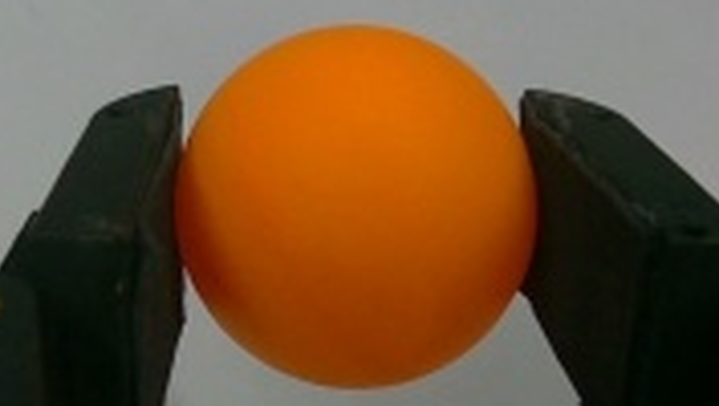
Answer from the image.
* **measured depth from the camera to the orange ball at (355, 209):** 7.6 centimeters
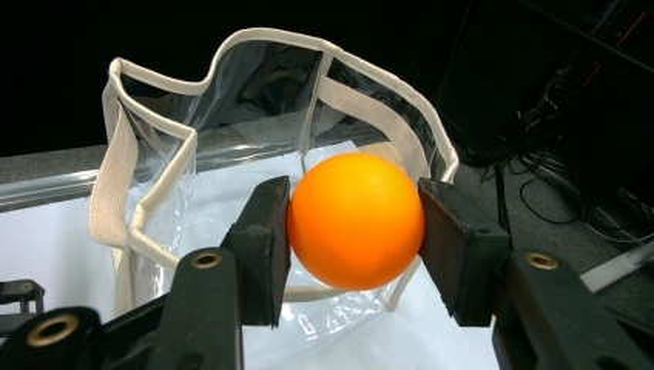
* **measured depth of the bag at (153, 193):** 16.3 centimeters
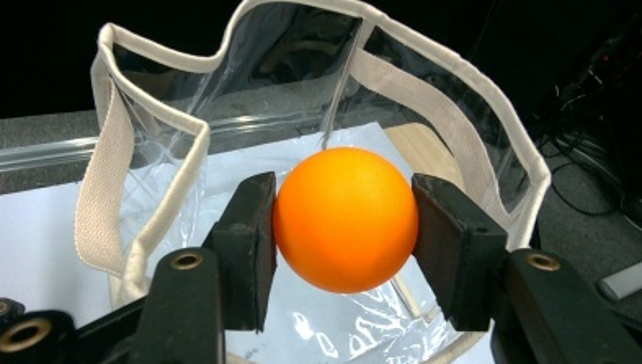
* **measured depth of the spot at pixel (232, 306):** 7.4 centimeters
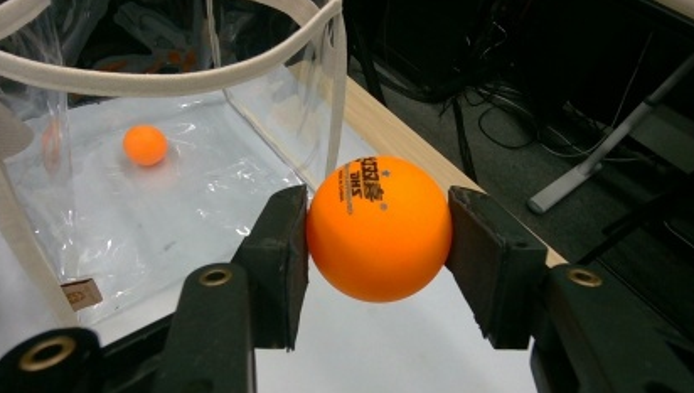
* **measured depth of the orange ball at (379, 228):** 8.1 centimeters
